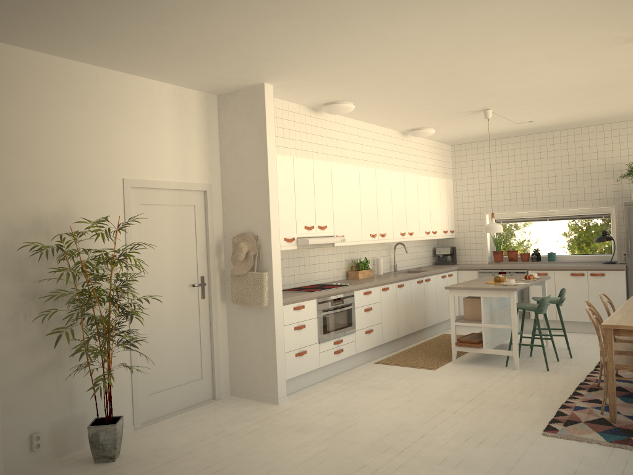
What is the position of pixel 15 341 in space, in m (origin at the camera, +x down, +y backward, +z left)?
(0.73, -3.71, 2.03)

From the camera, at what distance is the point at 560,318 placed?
6227 millimetres

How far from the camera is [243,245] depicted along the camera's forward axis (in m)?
5.01

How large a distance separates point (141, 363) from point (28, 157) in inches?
72.5

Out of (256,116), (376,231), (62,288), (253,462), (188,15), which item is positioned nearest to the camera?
(188,15)

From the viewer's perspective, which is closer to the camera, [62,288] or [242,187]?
[62,288]

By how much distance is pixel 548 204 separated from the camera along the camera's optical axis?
8227 millimetres

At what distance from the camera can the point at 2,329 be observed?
3.64 m

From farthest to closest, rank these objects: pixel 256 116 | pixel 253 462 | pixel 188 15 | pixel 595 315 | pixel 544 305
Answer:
pixel 544 305 → pixel 256 116 → pixel 595 315 → pixel 253 462 → pixel 188 15

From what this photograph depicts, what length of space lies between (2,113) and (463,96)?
428 centimetres

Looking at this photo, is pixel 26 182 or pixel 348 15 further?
pixel 26 182

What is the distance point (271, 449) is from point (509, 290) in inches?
123

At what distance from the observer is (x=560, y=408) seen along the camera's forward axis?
4386 millimetres

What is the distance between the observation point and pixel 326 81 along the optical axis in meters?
4.98

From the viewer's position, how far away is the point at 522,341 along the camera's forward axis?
7.20 m

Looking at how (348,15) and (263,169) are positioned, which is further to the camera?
(263,169)

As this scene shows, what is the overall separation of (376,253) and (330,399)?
2986 mm

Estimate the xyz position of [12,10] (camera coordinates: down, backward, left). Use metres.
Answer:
(-1.31, -3.22, 1.79)

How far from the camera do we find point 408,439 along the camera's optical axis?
156 inches

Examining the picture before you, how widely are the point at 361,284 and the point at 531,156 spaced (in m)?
3.92

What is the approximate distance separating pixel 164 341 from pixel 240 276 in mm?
876

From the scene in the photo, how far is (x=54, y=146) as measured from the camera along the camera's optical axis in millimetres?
3978

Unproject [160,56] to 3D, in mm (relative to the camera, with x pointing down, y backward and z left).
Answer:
(-1330, -4123, 1174)
